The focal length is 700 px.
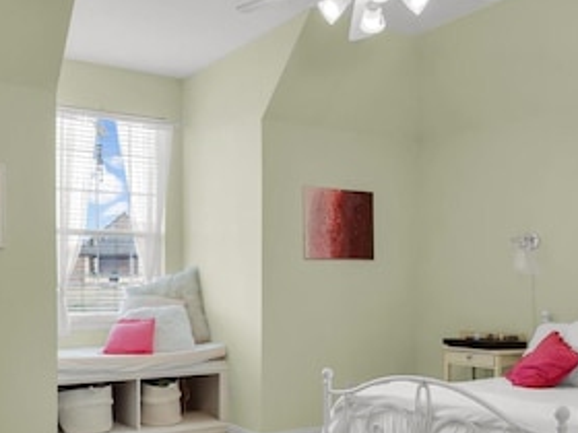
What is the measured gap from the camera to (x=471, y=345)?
481cm

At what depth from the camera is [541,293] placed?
190 inches

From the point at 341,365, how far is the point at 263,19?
8.49 feet

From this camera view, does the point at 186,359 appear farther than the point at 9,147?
Yes

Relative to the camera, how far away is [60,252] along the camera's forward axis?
5332mm

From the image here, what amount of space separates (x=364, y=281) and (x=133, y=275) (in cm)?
189

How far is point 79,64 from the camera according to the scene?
5.45 metres

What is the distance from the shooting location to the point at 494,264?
516 cm

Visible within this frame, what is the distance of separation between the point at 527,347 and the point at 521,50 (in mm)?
1915

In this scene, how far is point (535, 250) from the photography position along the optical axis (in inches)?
192

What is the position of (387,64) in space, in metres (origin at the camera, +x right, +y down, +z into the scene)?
(0.70, -1.09, 5.34)

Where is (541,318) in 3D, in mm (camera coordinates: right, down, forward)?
(1664, 695, 4750)

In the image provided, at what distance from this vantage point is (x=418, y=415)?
3177mm

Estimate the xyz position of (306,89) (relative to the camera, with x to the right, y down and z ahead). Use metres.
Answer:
(0.11, -0.88, 5.08)

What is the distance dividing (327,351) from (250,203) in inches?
50.0

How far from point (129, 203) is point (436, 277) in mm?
2558

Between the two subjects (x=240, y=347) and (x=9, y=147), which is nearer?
(x=9, y=147)

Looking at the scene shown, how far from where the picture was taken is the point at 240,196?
5.27 m

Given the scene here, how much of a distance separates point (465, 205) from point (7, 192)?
330 cm

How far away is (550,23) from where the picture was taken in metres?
4.51
